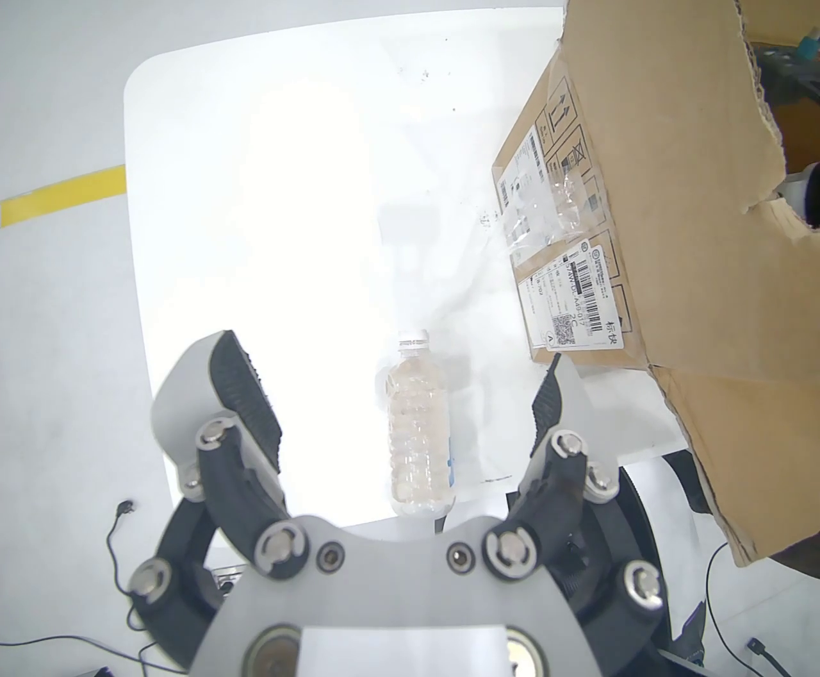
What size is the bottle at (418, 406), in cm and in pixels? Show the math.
Real size ≈ 17.4 cm
Opposite edges: (415, 331), (424, 516)
Apparent size = √((424 − 415)² + (516 − 331)²) = 185 px
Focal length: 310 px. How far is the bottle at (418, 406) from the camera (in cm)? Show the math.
Depth = focal length × real size / apparent size = 310 × 17.4 / 185 = 29.2 cm
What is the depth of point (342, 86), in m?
0.35
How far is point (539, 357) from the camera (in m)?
0.33
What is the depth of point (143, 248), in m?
0.33
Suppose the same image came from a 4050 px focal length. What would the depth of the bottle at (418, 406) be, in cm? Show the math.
Depth = focal length × real size / apparent size = 4050 × 17.4 / 185 = 380.9 cm
